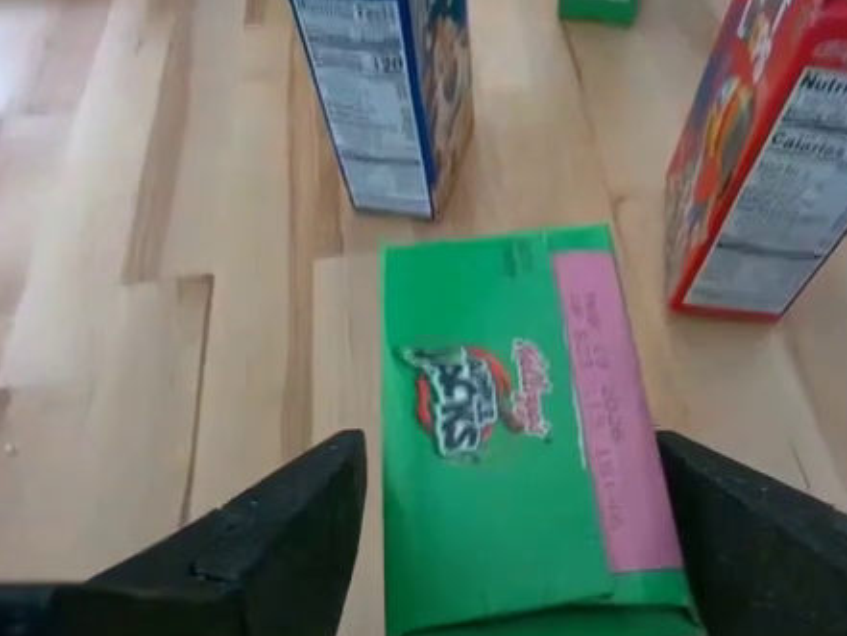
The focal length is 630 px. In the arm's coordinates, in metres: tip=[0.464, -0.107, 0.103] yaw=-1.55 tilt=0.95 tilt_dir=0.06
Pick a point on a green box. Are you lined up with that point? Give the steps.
Green box: pixel (508, 588)
Spot straight below the gripper: (508, 456)
Error right in the image ≈ -0.002 m
Error up in the image ≈ -0.026 m
Image right, in the arm's axes = (cos(yaw), sin(yaw)) = (cos(-1.55), sin(-1.55)) = (0.021, -1.000)
Image up, in the arm's axes = (-sin(yaw), cos(yaw)) = (1.000, 0.021)
Move = error right · image right + error up · image up = -0.002 · (0.021, -1.000) + (-0.026) · (1.000, 0.021) = (-0.026, 0.001) m
New position = tip + move = (0.464, -0.107) + (-0.026, 0.001) = (0.438, -0.106) m
Distance to move = √((-0.026)² + 0.001²) = 0.026 m
Lined up (within 0.02 m)? 0.026 ≥ 0.02, so no
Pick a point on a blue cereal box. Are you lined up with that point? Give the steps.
Blue cereal box: pixel (388, 43)
Spot straight below the gripper: (508, 456)
Error right in the image ≈ -0.031 m
Error up in the image ≈ 0.151 m
Image right, in the arm's axes = (cos(yaw), sin(yaw)) = (cos(-1.55), sin(-1.55)) = (0.021, -1.000)
Image up, in the arm's axes = (-sin(yaw), cos(yaw)) = (1.000, 0.021)
Move = error right · image right + error up · image up = -0.031 · (0.021, -1.000) + 0.151 · (1.000, 0.021) = (0.150, 0.034) m
New position = tip + move = (0.464, -0.107) + (0.150, 0.034) = (0.614, -0.073) m
Distance to move = √(0.150² + 0.034²) = 0.154 m
Lined up (within 0.02 m)? 0.154 ≥ 0.02, so no
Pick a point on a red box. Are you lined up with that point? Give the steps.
Red box: pixel (836, 75)
Spot straight below the gripper: (508, 456)
Error right in the image ≈ 0.084 m
Error up in the image ≈ 0.092 m
Image right, in the arm's axes = (cos(yaw), sin(yaw)) = (cos(-1.55), sin(-1.55)) = (0.021, -1.000)
Image up, in the arm's axes = (-sin(yaw), cos(yaw)) = (1.000, 0.021)
Move = error right · image right + error up · image up = 0.084 · (0.021, -1.000) + 0.092 · (1.000, 0.021) = (0.094, -0.082) m
New position = tip + move = (0.464, -0.107) + (0.094, -0.082) = (0.558, -0.189) m
Distance to move = √(0.094² + (-0.082)²) = 0.125 m
Lined up (within 0.02 m)? 0.125 ≥ 0.02, so no
